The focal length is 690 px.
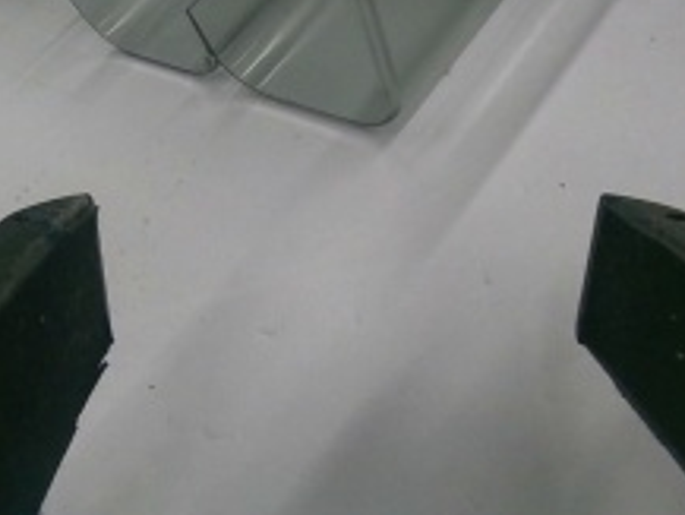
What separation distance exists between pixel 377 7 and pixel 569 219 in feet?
0.186

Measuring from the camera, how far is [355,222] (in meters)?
0.154

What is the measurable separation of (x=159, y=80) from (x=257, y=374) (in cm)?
10.8

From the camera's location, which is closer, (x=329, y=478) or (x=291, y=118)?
(x=329, y=478)

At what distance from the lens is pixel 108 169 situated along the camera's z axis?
189 millimetres

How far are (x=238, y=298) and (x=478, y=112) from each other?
7.0 cm

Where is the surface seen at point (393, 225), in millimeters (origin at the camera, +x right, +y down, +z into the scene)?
(11, -7, 151)

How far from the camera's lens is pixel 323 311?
0.470ft

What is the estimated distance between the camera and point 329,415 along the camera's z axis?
13.0 cm

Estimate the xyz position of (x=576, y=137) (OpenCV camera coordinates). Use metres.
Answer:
(0.050, -0.026, 0.151)

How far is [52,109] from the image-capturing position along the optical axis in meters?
0.213

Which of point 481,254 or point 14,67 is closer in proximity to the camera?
point 481,254

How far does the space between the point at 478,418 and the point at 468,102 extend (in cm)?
7.8

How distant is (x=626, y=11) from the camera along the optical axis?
6.59 inches

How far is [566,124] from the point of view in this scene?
15.3cm

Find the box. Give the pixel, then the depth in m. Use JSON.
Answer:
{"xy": [273, 1], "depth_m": 0.148}

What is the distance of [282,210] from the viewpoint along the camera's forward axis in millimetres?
162
